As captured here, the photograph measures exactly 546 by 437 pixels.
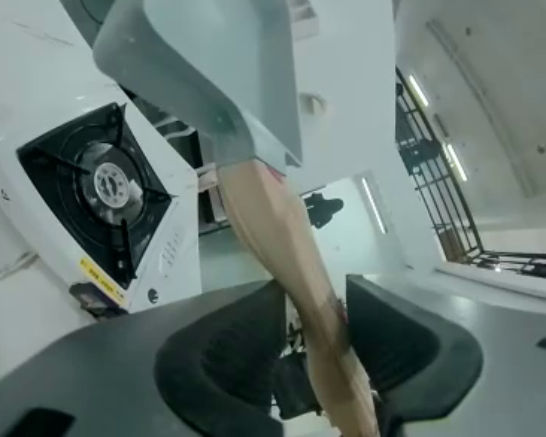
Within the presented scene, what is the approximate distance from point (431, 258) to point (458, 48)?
5110 millimetres

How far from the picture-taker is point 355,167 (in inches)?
82.90

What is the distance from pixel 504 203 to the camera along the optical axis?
397.7cm

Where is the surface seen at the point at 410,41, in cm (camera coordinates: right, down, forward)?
(395.6, -513.1, 449.0)

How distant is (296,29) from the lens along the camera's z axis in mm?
2053

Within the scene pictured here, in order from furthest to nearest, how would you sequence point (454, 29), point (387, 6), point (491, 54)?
point (454, 29) → point (491, 54) → point (387, 6)

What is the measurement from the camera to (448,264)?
281.9 centimetres

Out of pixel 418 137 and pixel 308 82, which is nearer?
pixel 308 82

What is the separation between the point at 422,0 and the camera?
308.6cm

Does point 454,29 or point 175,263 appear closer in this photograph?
point 175,263

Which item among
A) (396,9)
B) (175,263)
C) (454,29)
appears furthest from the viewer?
(396,9)

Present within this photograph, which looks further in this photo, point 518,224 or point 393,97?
point 518,224

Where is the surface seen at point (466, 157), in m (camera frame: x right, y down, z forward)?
(5.487, -1.547, 4.834)

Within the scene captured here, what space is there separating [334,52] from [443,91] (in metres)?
5.036

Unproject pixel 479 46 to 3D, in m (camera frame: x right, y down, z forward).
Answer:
(4.475, -3.614, 2.720)

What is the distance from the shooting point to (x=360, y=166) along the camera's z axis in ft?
6.881

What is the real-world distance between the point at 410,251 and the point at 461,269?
3.259 ft

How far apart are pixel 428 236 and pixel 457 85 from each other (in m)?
4.415

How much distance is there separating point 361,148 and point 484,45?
4603 millimetres

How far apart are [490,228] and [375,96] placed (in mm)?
4432

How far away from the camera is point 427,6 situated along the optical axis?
322.2 centimetres

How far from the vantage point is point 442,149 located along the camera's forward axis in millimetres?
3347

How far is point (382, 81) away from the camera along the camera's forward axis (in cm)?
201.1
